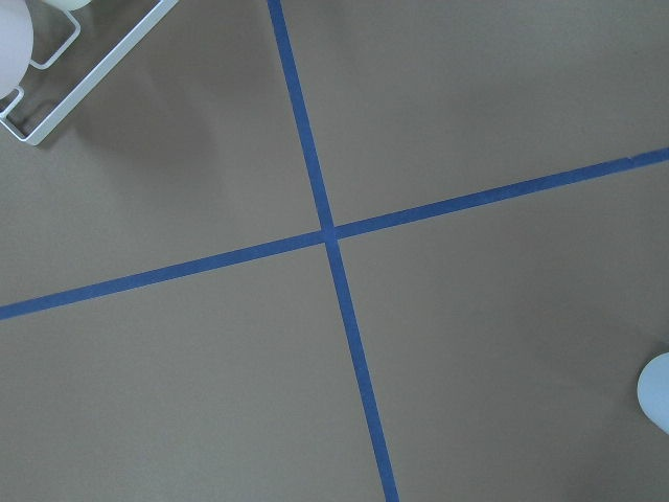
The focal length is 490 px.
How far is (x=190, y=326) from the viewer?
14.67 inches

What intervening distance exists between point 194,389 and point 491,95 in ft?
1.045

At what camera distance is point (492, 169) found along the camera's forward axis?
369mm

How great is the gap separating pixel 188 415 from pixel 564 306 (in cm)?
29.8

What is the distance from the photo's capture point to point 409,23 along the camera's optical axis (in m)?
0.371

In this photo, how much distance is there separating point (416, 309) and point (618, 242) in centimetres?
16.0

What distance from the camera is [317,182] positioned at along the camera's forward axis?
371 mm

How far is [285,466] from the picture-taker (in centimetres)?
37.1

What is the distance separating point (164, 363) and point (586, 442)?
32.7cm

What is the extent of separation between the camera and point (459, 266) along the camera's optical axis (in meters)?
0.369

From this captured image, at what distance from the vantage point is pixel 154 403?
37.3 centimetres

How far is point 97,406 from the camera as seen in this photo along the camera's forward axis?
14.71 inches

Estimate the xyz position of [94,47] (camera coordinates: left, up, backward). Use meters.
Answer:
(0.185, 0.159, -0.373)

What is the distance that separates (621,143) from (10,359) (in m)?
0.496

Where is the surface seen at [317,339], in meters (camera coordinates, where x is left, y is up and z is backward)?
(0.014, -0.065, -0.371)

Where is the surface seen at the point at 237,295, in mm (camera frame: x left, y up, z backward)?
(74, -32, -372)

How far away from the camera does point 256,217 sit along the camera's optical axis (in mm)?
372

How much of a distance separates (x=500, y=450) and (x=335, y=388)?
5.25 inches
